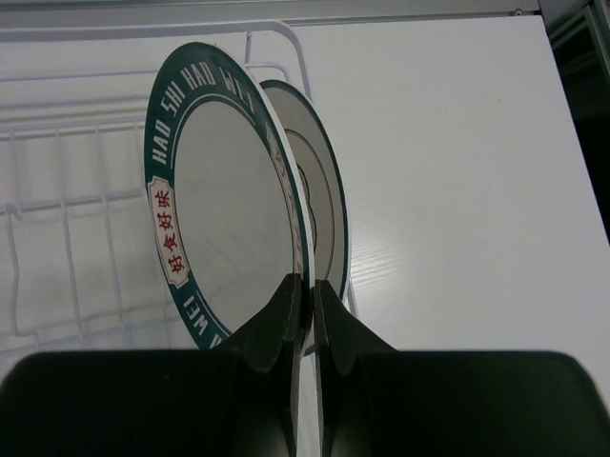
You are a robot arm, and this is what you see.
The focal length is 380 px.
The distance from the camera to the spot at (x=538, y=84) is 45.6 centimeters.
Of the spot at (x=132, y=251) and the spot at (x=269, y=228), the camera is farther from the spot at (x=132, y=251).
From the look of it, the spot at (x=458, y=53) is 43.5 centimeters from the camera.
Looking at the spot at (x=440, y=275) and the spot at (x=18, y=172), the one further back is the spot at (x=440, y=275).
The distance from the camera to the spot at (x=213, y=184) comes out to 20.0 centimeters.
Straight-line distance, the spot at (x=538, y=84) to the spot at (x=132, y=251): 49.6 centimeters.
